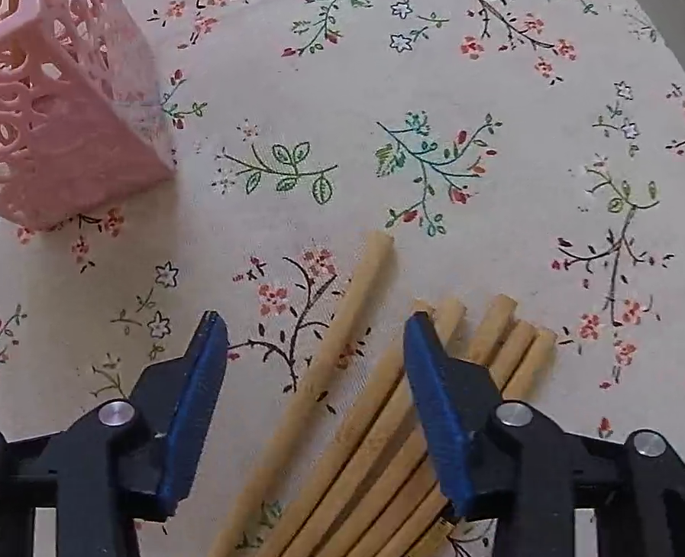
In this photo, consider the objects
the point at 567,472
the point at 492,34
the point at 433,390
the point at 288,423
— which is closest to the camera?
the point at 567,472

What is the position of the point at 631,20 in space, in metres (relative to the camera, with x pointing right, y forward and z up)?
(0.146, 0.173, 0.119)

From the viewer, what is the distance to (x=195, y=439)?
88 mm

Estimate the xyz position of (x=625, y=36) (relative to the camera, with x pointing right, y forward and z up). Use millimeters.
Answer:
(137, 172, 108)

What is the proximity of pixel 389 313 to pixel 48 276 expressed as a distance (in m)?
0.13

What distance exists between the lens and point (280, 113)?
0.555 ft

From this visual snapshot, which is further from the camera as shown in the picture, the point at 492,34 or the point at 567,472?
the point at 492,34

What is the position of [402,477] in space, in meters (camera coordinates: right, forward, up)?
(0.020, 0.147, -0.067)

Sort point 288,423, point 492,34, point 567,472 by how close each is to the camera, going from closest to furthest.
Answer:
point 567,472 → point 288,423 → point 492,34

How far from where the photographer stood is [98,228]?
0.17m

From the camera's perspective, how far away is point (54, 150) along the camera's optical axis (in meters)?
0.12

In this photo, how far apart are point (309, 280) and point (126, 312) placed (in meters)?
0.07

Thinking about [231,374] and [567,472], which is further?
[231,374]

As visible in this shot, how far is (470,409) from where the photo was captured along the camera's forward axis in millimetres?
87

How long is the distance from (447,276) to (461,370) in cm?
6.6

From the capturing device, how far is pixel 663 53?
17.1 cm

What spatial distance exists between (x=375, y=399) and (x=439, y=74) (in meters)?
0.12

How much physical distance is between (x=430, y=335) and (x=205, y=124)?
0.12m

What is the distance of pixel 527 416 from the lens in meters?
0.08

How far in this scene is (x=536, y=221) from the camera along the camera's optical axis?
0.16m

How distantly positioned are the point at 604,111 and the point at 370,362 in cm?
13.9

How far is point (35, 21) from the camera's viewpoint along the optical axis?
6.9 cm
